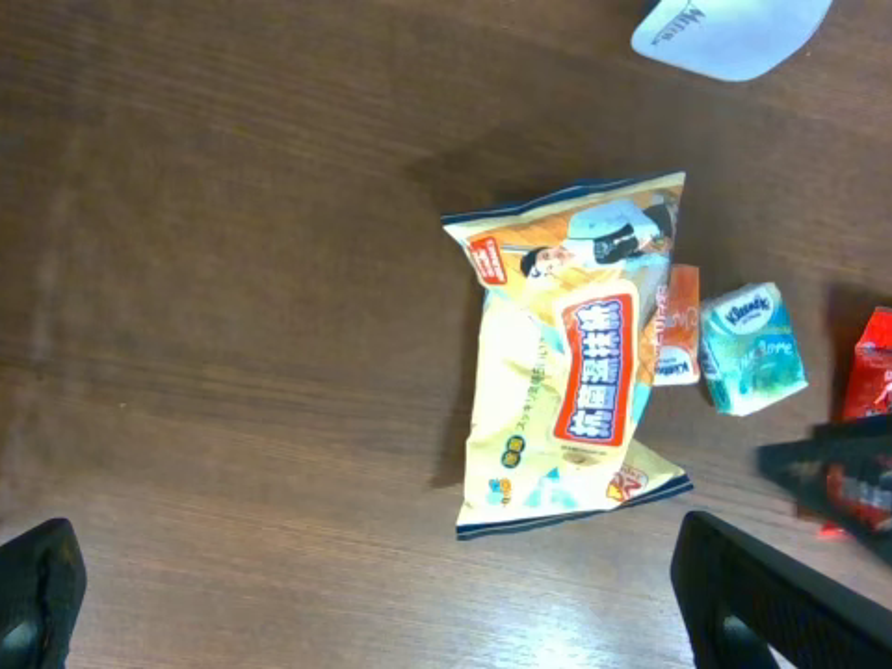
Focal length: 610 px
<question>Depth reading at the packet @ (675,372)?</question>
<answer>375 millimeters</answer>
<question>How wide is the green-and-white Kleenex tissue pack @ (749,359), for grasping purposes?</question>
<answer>59 millimeters</answer>
